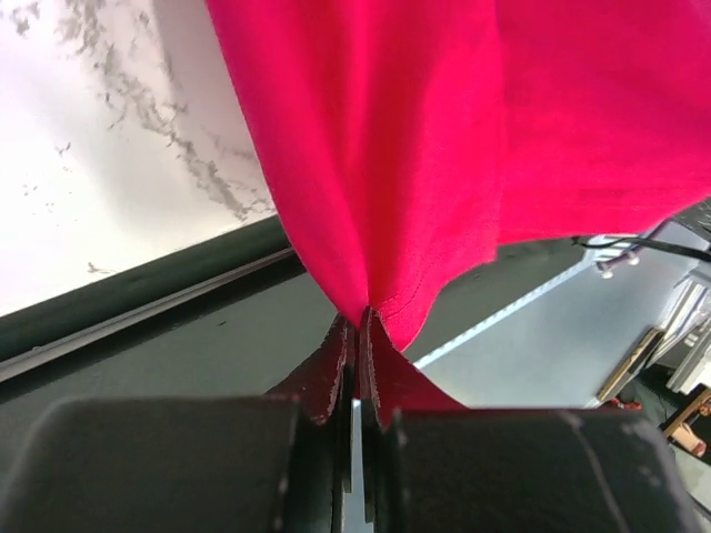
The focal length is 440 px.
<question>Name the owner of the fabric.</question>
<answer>Can't tell from the photo.</answer>
<question>How far away does pixel (x=543, y=92) sit from the point where this was shot? (Unit: mm) Roughly is fine. Answer in JSON.</question>
<answer>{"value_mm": 166}</answer>
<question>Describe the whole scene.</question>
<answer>A gripper with dark fingers and reddish tips pinches the edge of a bright pinkish-red cloth. A white marble-patterned surface with a dark edge is at the upper left, with a grey surface below it. Cables and assorted clutter can be seen on the right.</answer>
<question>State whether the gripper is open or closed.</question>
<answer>The gripper is closed, with its fingertips pinched together.</answer>
<question>Answer this for the image: pixel (x=691, y=444) closer to the camera than the cloth near (x=444, y=146)? Answer in JSON.</question>
<answer>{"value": false}</answer>
